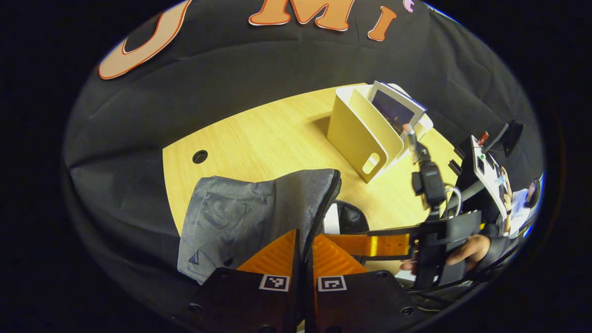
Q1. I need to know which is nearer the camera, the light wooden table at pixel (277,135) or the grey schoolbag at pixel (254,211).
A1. grey schoolbag

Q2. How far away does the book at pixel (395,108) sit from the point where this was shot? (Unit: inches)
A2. 13.9

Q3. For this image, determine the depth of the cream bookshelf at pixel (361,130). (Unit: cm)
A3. 36.2

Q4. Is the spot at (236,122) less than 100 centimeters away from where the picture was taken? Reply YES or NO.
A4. YES

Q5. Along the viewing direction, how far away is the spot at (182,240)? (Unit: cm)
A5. 25.8

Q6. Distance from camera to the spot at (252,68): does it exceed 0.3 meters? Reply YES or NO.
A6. YES

